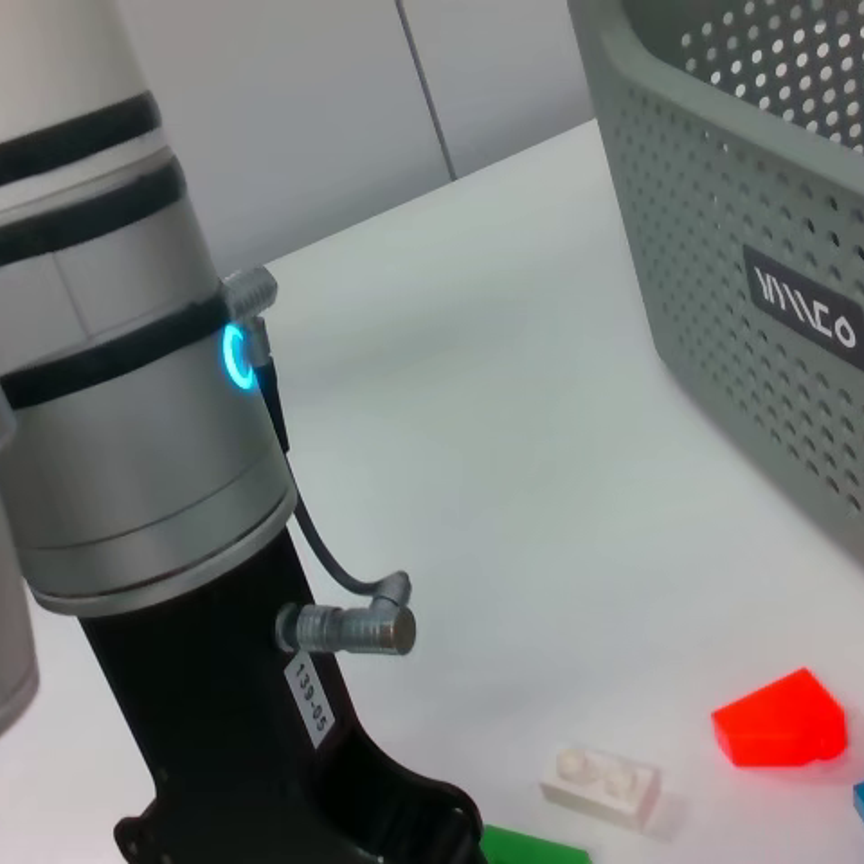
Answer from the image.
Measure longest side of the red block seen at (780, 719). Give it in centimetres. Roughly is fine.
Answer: Approximately 3 centimetres
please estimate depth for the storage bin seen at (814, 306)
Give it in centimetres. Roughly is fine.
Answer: Approximately 29 centimetres
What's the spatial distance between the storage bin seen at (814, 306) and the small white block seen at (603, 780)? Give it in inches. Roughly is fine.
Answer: Approximately 6 inches
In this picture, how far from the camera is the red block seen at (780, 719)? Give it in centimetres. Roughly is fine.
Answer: Approximately 31 centimetres
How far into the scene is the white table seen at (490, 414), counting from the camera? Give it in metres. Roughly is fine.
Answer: Approximately 0.48 metres
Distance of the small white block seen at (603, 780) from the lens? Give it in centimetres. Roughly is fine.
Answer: Approximately 32 centimetres
